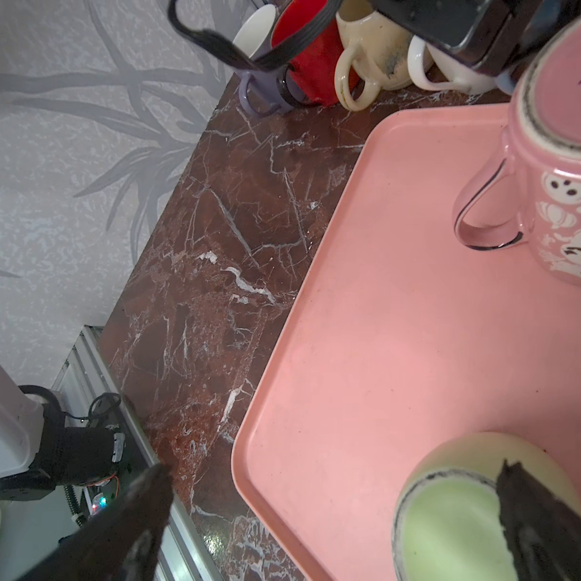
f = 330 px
Q1. Compared to the red mug at (312, 67), is the white mug at (464, 81) more to the left or to the right in this photo? Format: JSON
A1. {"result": "right"}

Q2. Which side should the cream mug at (377, 41) be moved toward, right or left in this photo, to come in line with the gripper? Format: JSON
A2. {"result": "left"}

Q3. gripper needs to back off from the white mug at (464, 81) — up or down in the frame? Format: JSON
A3. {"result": "down"}

